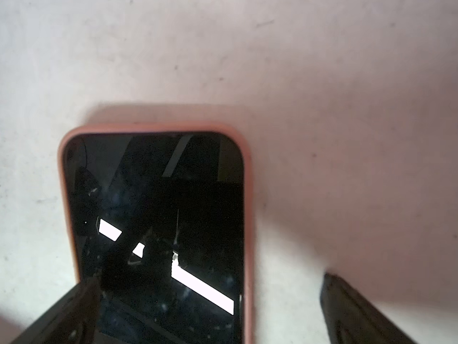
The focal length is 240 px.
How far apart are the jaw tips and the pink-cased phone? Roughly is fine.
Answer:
about 6 centimeters
